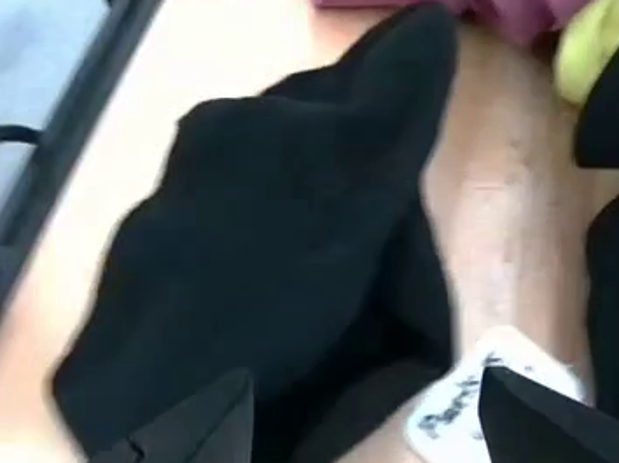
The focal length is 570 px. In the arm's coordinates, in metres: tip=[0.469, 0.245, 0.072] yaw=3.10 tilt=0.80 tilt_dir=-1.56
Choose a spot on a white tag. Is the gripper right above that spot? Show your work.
White tag: pixel (441, 427)
Spot straight below the gripper: (359, 426)
Offset right in the image ≈ 0.027 m
Offset up in the image ≈ 0.007 m
Image right, in the arm's axes = (cos(yaw), sin(yaw)) = (cos(3.10), sin(3.10)) = (-0.999, 0.042)
Image up, in the arm's axes = (-sin(yaw), cos(yaw)) = (-0.042, -0.999)
Move = offset right × image right + offset up × image up = 0.027 × (-0.999, 0.042) + 0.007 × (-0.042, -0.999) = (-0.027, -0.006) m
New position = tip + move = (0.469, 0.245) + (-0.027, -0.006) = (0.442, 0.239) m
Length of the move = √((-0.027)² + (-0.006)²) = 0.028 m
Lined up (within 0.02 m)? 0.028 ≥ 0.02, so no
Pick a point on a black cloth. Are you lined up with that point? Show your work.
Black cloth: pixel (275, 275)
Spot straight below the gripper: (359, 426)
Offset right in the image ≈ -0.020 m
Offset up in the image ≈ 0.035 m
Image right, in the arm's axes = (cos(yaw), sin(yaw)) = (cos(3.10), sin(3.10)) = (-0.999, 0.042)
Image up, in the arm's axes = (-sin(yaw), cos(yaw)) = (-0.042, -0.999)
Move = offset right × image right + offset up × image up = -0.020 × (-0.999, 0.042) + 0.035 × (-0.042, -0.999) = (0.019, -0.036) m
New position = tip + move = (0.469, 0.245) + (0.019, -0.036) = (0.488, 0.209) m
Length of the move = √(0.019² + (-0.036)²) = 0.041 m
Lined up (within 0.02 m)? 0.041 ≥ 0.02, so no
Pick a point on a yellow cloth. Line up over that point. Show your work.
Yellow cloth: pixel (600, 27)
Spot straight below the gripper: (359, 426)
Offset right in the image ≈ 0.082 m
Offset up in the image ≈ 0.126 m
Image right, in the arm's axes = (cos(yaw), sin(yaw)) = (cos(3.10), sin(3.10)) = (-0.999, 0.042)
Image up, in the arm's axes = (-sin(yaw), cos(yaw)) = (-0.042, -0.999)
Move = offset right × image right + offset up × image up = 0.082 × (-0.999, 0.042) + 0.126 × (-0.042, -0.999) = (-0.087, -0.122) m
New position = tip + move = (0.469, 0.245) + (-0.087, -0.122) = (0.382, 0.123) m
Length of the move = √((-0.087)² + (-0.122)²) = 0.150 m
Lined up already (within 0.02 m)? 0.150 ≥ 0.02, so no
